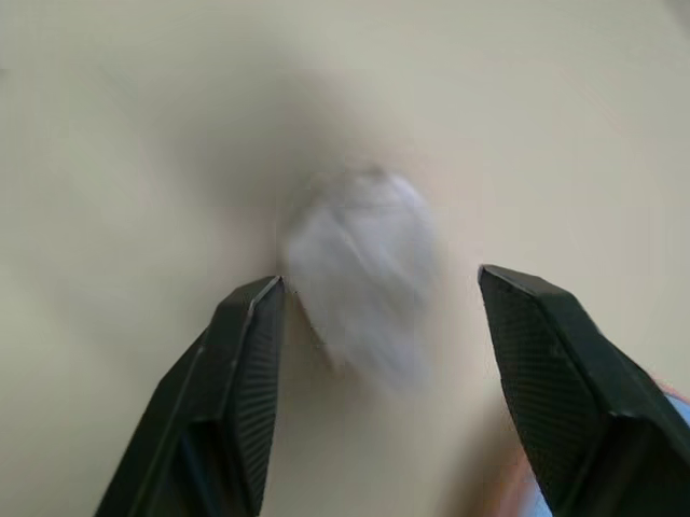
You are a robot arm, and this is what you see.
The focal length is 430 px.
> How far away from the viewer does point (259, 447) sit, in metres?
0.071 m, roughly.
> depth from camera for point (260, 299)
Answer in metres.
I'd say 0.078 m.
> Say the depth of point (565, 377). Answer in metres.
0.064 m.
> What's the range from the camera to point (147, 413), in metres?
Somewhere near 0.062 m.
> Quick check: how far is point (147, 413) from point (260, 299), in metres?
It's about 0.026 m.
